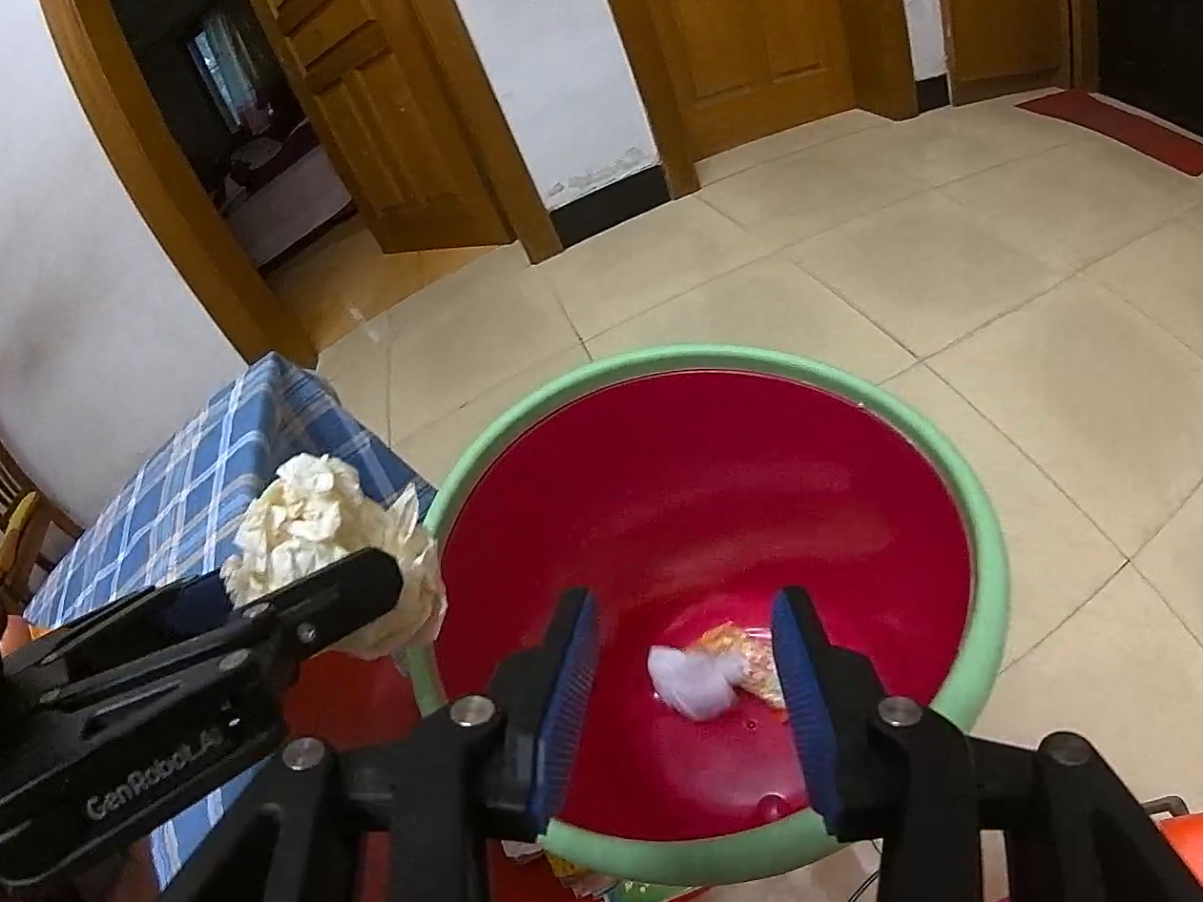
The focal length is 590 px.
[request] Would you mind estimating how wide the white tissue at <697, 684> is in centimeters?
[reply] 5.8 cm
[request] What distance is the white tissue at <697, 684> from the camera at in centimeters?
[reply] 39.1 cm
